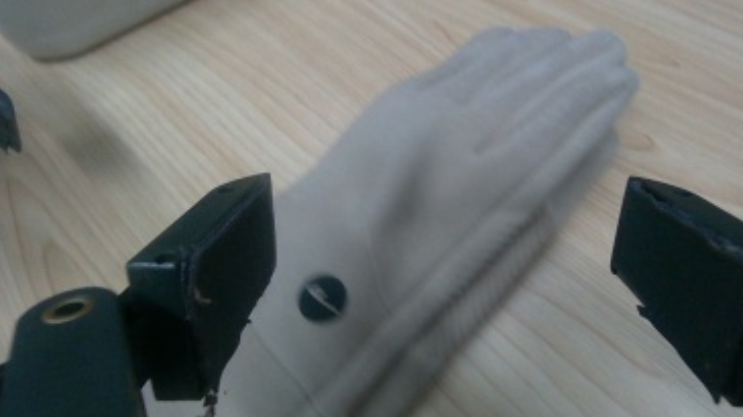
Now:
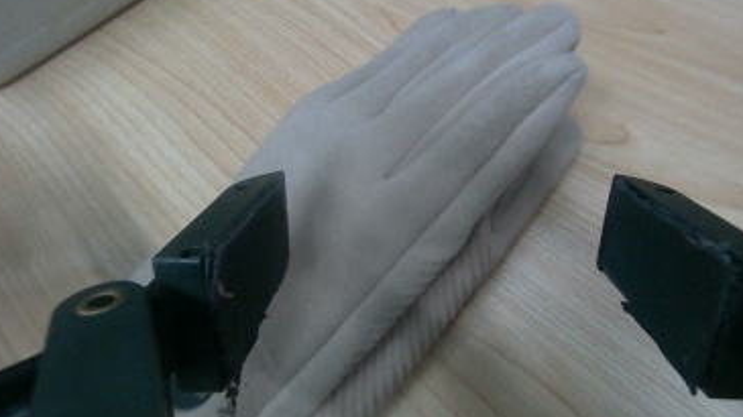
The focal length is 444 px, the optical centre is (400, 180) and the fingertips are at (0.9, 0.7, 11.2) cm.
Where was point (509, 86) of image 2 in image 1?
[578, 88]
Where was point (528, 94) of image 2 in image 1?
[594, 95]
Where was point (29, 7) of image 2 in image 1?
out of view
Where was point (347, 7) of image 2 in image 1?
[404, 18]
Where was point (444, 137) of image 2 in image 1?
[528, 123]
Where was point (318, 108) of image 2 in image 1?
[410, 95]
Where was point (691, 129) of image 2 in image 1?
[703, 143]
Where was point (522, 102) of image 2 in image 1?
[589, 101]
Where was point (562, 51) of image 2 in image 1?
[617, 65]
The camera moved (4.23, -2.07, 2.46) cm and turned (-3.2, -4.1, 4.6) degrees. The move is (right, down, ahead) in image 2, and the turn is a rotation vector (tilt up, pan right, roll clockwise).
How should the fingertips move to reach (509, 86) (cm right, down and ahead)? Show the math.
Same point in image 1: (578, 88)
Lens distortion: small
Corrected for the turn = (578, 88) rotated by (3.2, 4.1, -4.6) degrees = (609, 42)
Parallax in x = 609 - 509 = 100 px
Pixels from centre = 609 - 400 = 209 px
Depth = (focal length * move right - pixels from centre * move ahead) / parallax = (444 * 4.23 - 209 * 2.46) / 100 = (1878.12 - 514.14) / 100 = 1363.98 / 100 = 13.6 cm
Right of the camera = (x - centre x) * depth / focal length = (509 - 400) * 13.6 / 444 = 3.3 cm
Down from the camera = (y - centre y) * depth / focal length = (86 - 180) * 13.6 / 444 = -2.9 cm
Offset = (right, down, depth) - fingertips = (3.3, -2.9, 13.6) - (0.9, 0.7, 11.2) = (2.4, -3.6, 2.4) cm
Between the fingers? no
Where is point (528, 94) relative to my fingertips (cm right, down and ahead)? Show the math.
Same point in image 1: (594, 95)
Lens distortion: small
Corrected for the turn = (594, 95) rotated by (3.2, 4.1, -4.6) degrees = (627, 48)
Parallax in x = 627 - 528 = 99 px
Pixels from centre = 627 - 400 = 227 px
Depth = (focal length * move right - pixels from centre * move ahead) / parallax = (444 * 4.23 - 227 * 2.46) / 99 = (1878.12 - 558.42) / 99 = 1319.7 / 99 = 13.3 cm
Right of the camera = (x - centre x) * depth / focal length = (528 - 400) * 13.3 / 444 = 3.8 cm
Down from the camera = (y - centre y) * depth / focal length = (94 - 180) * 13.3 / 444 = -2.6 cm
Offset = (right, down, depth) - fingertips = (3.8, -2.6, 13.3) - (0.9, 0.7, 11.2) = (2.9, -3.3, 2.1) cm
Between the fingers? no
